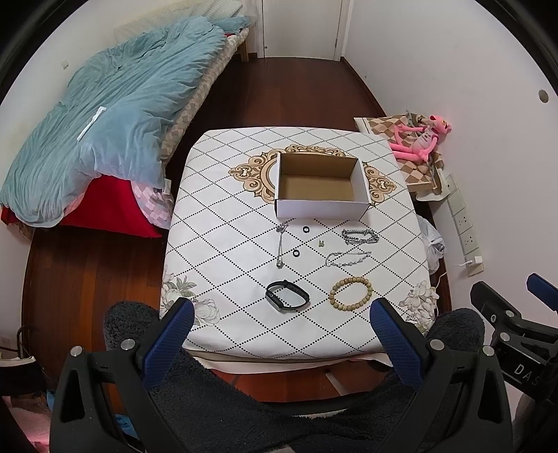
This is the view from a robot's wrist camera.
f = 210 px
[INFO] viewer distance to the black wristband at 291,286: 0.375 metres
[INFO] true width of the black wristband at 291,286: 0.072 metres
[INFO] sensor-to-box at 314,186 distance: 0.473 metres
